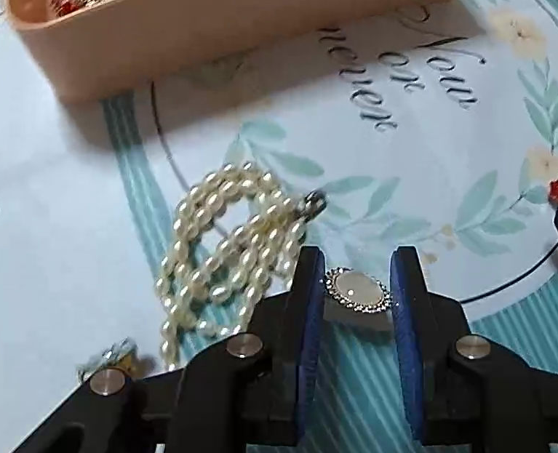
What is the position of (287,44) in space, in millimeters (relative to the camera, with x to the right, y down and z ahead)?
(2, -69, 161)

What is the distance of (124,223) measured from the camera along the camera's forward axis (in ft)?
0.461

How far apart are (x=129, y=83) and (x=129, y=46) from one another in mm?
21

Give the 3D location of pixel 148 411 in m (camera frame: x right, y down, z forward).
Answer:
(-0.023, 0.032, 0.071)

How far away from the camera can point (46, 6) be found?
0.147 meters

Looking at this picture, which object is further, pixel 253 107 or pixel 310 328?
pixel 253 107

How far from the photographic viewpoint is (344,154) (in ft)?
0.496

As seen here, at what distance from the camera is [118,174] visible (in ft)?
0.473

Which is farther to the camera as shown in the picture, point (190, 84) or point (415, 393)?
point (190, 84)

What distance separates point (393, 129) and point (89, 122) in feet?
0.362

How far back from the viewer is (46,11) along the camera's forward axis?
5.76 inches

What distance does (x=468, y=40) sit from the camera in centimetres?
16.9

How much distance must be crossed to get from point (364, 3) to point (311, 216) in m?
0.087

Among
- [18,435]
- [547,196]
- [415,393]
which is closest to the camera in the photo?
[415,393]

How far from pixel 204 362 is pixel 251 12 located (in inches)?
4.44

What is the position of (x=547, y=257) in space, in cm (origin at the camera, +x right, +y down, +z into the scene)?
(9.9, 1.5, 14.6)

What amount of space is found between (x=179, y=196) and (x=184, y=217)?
1.1 centimetres

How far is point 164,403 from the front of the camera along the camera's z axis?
7.2 centimetres

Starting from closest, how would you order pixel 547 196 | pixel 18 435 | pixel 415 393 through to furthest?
pixel 415 393 < pixel 18 435 < pixel 547 196

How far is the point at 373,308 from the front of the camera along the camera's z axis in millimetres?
130

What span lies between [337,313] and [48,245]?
96 mm

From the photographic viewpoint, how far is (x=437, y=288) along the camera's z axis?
0.141m
